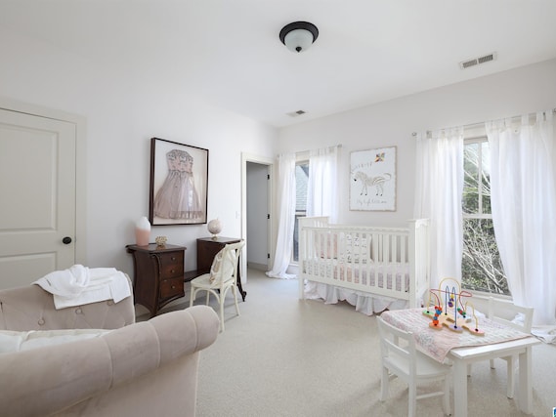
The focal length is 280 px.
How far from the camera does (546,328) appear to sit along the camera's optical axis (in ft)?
8.66

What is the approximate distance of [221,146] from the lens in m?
3.93

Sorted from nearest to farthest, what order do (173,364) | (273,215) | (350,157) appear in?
(173,364) < (350,157) < (273,215)

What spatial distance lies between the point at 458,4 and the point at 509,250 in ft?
7.53

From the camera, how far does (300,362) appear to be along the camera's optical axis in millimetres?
2103

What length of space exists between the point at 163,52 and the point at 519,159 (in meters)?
3.63

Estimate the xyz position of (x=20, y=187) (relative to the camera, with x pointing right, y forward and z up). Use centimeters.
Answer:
(-215, 220, 17)

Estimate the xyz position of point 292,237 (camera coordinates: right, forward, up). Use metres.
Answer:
(0.24, 4.73, -0.50)

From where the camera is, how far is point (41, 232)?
2327mm

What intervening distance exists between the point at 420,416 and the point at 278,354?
3.34ft

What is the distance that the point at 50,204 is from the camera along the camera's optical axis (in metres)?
2.37

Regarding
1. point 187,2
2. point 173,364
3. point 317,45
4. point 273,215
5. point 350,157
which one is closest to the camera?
point 173,364

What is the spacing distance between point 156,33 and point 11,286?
2.41m

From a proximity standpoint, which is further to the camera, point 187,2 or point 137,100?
point 137,100

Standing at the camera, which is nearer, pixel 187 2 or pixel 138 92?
pixel 187 2

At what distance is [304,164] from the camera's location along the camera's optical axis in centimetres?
479

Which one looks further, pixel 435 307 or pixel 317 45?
pixel 317 45

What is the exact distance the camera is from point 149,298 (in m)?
2.64

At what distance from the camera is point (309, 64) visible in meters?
2.79

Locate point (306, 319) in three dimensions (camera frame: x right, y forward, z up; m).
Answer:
(0.29, 2.94, -1.17)

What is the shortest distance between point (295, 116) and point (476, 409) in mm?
3857

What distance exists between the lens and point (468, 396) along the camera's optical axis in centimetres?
181

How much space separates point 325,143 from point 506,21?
241 centimetres
